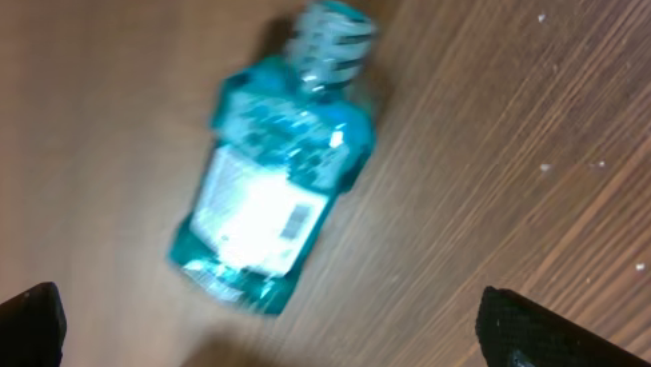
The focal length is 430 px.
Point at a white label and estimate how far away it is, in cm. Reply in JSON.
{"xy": [256, 214], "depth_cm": 20.9}
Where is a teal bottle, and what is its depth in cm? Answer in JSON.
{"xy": [292, 147], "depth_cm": 18.8}
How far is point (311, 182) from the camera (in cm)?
19.4
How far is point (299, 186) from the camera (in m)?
0.196
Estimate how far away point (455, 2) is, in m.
0.181
